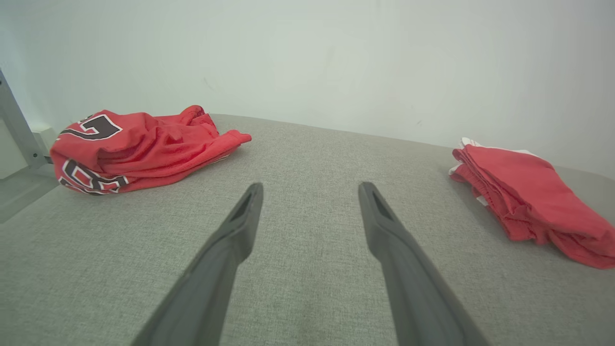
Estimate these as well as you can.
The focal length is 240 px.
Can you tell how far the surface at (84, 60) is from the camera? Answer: Approx. 61.2 centimetres
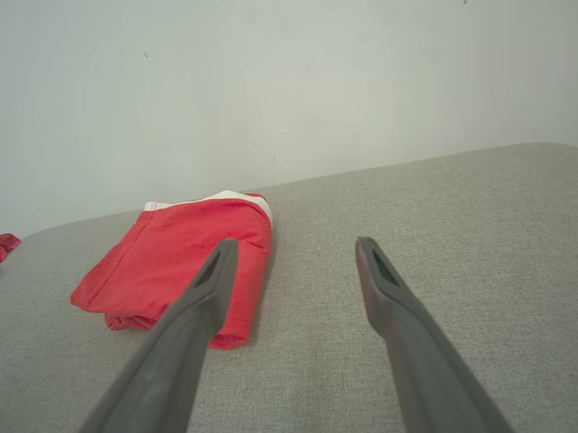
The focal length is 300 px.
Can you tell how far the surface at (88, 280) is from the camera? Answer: Approx. 26.1 centimetres
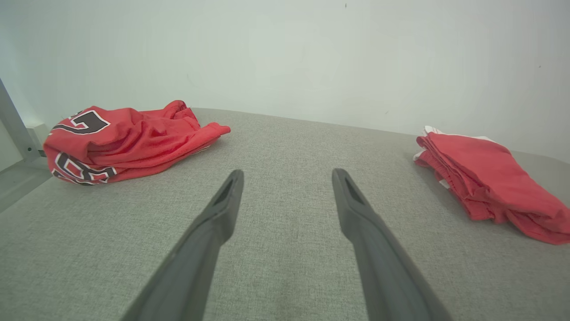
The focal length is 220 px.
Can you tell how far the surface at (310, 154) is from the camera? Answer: Approx. 33.3 centimetres
